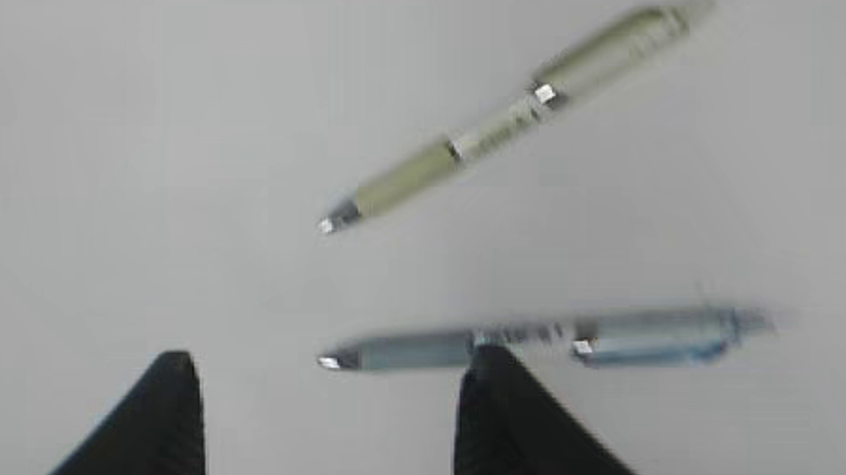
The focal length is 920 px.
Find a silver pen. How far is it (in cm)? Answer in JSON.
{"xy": [698, 334], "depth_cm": 30.1}
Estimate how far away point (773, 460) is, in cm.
30.4
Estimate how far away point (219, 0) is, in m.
0.35
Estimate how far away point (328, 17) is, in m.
0.34
